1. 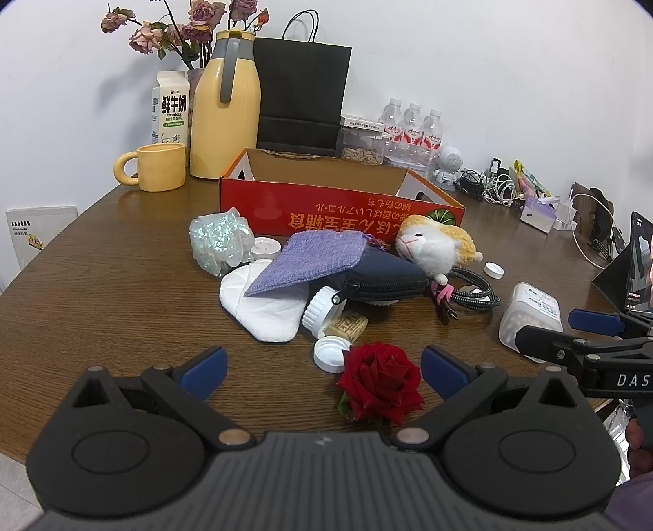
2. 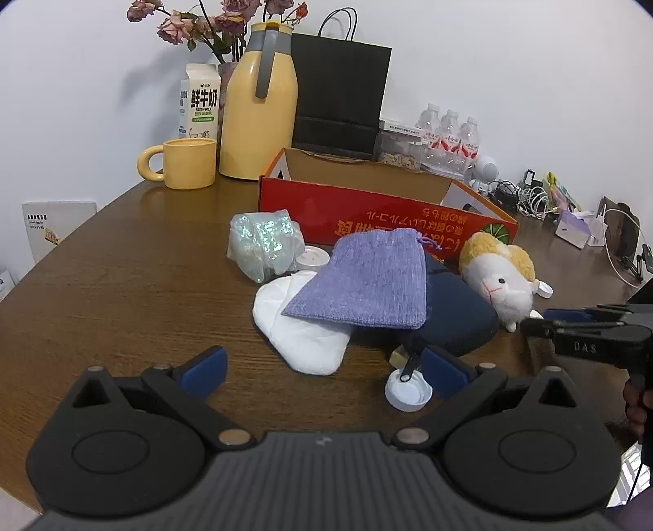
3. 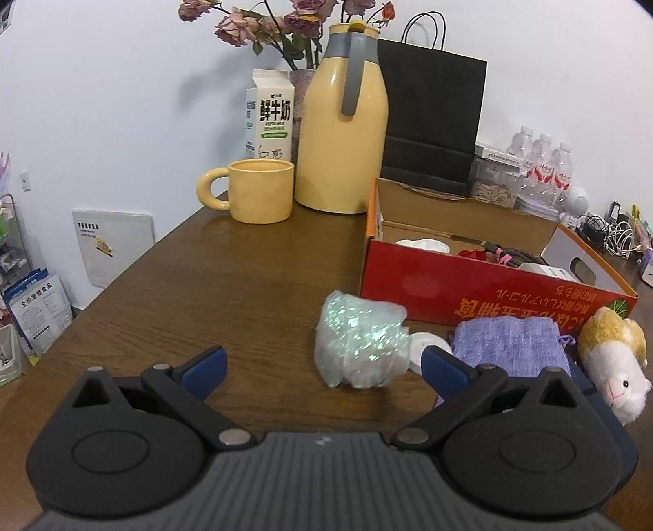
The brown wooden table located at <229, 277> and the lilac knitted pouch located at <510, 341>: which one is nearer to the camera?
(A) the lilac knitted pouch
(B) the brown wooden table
A
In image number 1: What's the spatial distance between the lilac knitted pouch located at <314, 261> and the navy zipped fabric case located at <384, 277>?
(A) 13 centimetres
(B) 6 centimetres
B
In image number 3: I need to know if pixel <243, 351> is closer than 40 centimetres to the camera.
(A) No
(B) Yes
B
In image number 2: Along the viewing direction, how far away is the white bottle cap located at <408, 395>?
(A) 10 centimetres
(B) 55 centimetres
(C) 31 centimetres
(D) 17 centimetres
D
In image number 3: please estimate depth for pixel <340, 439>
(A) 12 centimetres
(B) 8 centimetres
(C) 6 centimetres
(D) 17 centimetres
C
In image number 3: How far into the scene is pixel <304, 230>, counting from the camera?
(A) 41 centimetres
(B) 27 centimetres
A
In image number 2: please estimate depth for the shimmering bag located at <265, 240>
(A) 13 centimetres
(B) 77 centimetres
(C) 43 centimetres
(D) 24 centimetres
D
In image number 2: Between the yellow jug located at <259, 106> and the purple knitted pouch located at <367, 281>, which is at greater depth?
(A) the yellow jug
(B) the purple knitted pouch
A
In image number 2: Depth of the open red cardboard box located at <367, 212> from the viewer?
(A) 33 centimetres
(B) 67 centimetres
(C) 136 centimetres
A
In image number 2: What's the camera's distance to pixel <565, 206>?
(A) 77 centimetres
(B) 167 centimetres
A
